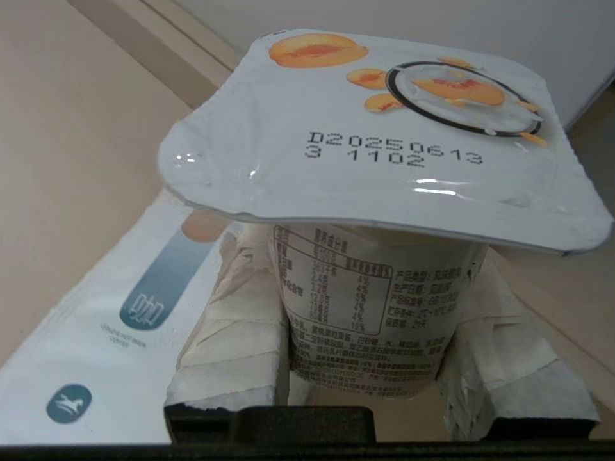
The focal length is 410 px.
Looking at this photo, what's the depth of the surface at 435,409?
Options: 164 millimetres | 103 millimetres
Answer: 164 millimetres
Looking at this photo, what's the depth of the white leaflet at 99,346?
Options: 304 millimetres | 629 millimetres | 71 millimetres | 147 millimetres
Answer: 147 millimetres
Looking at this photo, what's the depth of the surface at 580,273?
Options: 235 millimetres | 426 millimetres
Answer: 235 millimetres
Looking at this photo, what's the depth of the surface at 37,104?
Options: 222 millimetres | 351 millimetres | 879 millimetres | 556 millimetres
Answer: 222 millimetres
